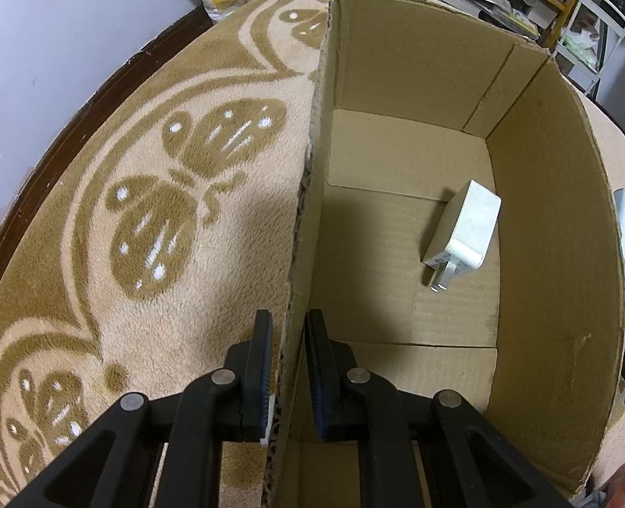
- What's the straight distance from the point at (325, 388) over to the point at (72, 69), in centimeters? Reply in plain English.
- distance from the point at (325, 388) to the point at (72, 69) is roughly 109.5 centimeters
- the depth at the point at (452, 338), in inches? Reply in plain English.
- The estimated depth of the point at (452, 338) from the camera is 6.9 inches.
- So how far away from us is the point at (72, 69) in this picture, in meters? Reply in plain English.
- The range from the camera to the point at (72, 69) is 0.569 meters.
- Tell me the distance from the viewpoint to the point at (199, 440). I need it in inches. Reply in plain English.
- The camera is separated from the point at (199, 440) by 2.1 inches.
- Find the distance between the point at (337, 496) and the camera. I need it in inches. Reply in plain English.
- Seen from the camera, the point at (337, 496) lies at a depth of 5.9 inches.
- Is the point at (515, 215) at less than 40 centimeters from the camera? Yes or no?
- Yes
